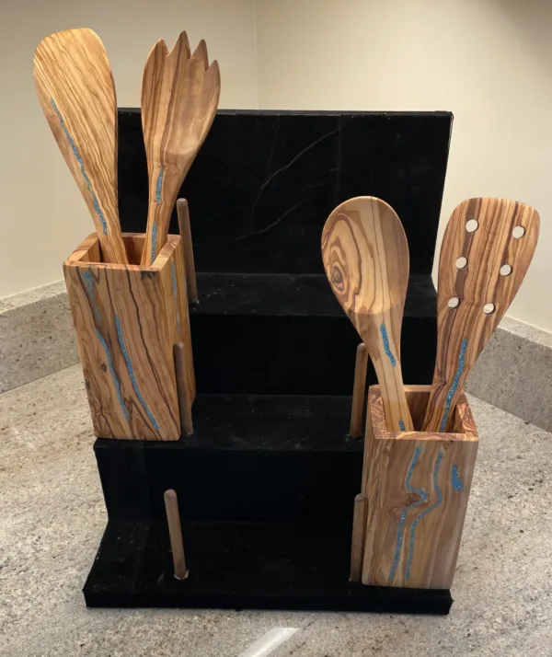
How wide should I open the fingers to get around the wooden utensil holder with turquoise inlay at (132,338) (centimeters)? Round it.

9 centimeters.

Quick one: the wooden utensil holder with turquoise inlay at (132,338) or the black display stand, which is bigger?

The black display stand.

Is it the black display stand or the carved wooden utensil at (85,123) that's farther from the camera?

The black display stand.

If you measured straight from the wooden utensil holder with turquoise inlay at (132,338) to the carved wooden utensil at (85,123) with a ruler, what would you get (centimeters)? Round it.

17 centimeters.

